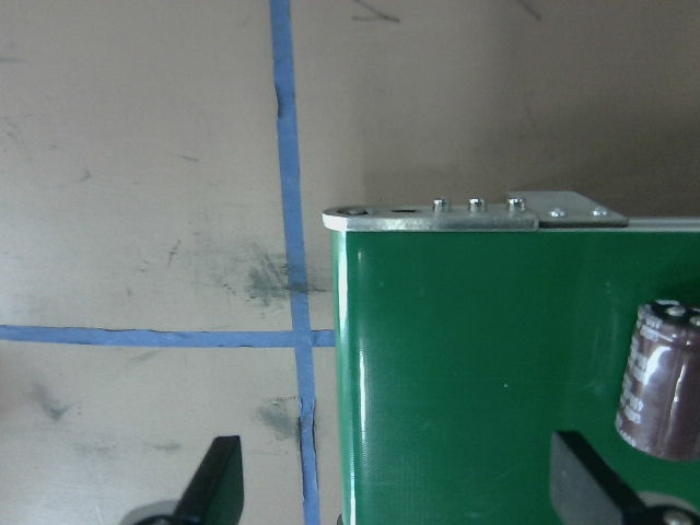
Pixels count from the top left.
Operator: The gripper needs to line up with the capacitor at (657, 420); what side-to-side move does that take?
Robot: My estimate is 4.0in right.
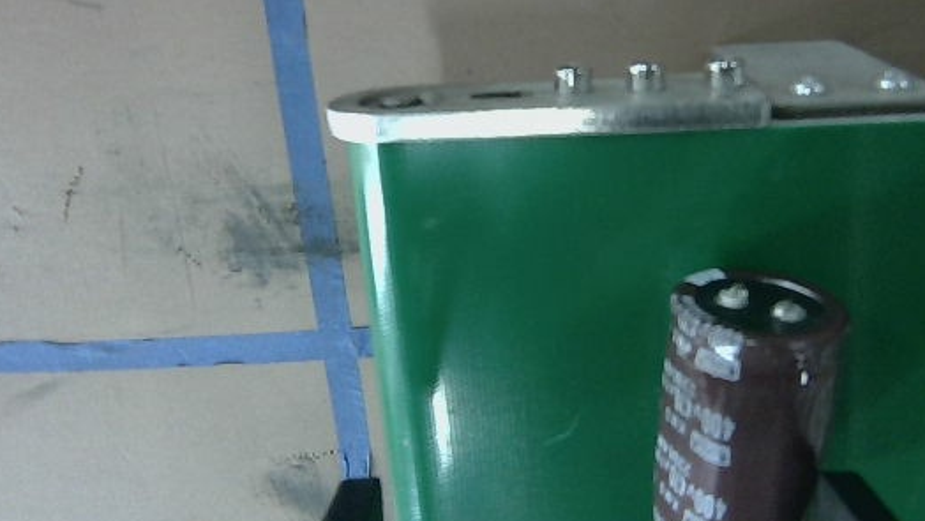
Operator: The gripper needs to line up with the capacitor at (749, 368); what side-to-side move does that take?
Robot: My estimate is 1.0in right.
